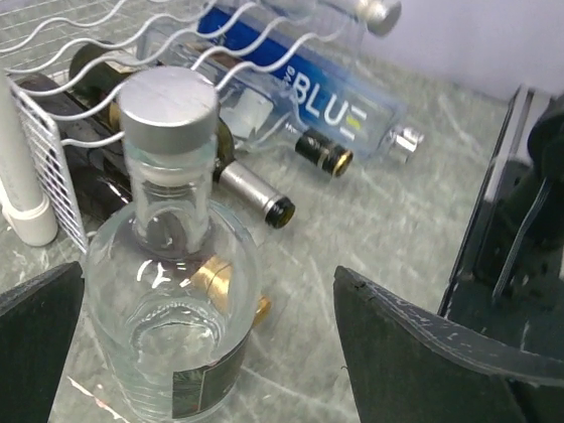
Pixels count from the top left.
lateral gap to the dark label at (202, 385) = 0.6 cm left
estimated depth of the dark label at (202, 385) = 23.6 cm
